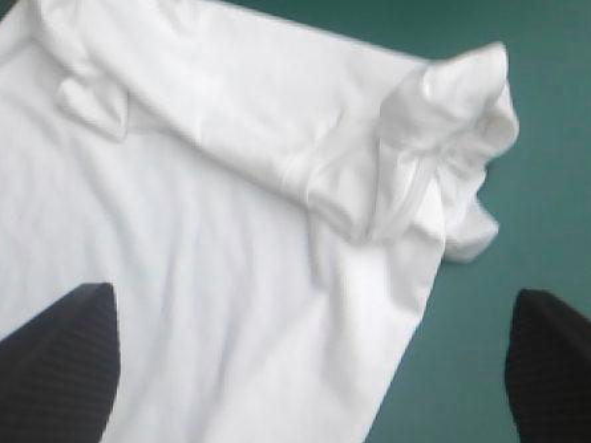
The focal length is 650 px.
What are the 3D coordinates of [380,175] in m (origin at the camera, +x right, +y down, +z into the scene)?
(0.055, -0.029, 0.420)

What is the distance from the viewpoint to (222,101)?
485 millimetres

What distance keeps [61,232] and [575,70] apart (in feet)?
1.334

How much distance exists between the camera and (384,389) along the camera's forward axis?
421 mm

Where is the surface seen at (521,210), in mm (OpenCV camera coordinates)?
(161, -8, 469)

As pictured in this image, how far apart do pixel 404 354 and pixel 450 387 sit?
3.4 cm

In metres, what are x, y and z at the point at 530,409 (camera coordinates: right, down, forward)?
(0.040, 0.031, 0.114)

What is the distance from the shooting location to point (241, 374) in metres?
0.422

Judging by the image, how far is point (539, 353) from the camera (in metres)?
0.109

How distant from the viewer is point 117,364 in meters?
0.127

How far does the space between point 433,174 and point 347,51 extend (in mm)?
140

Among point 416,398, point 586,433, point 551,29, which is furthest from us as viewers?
point 551,29

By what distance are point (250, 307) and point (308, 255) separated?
5.2 cm

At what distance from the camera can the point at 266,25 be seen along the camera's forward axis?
52.0 centimetres

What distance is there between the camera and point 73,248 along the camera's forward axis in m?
0.448

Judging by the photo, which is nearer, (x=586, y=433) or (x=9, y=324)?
(x=586, y=433)

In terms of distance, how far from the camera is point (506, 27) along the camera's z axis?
528mm

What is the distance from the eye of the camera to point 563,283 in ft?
1.480

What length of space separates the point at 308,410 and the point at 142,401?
101mm

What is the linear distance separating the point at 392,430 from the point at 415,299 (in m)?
0.082

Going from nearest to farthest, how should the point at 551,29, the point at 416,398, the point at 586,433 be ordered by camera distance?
1. the point at 586,433
2. the point at 416,398
3. the point at 551,29

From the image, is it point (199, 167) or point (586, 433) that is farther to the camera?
point (199, 167)

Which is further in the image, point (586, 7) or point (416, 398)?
point (586, 7)
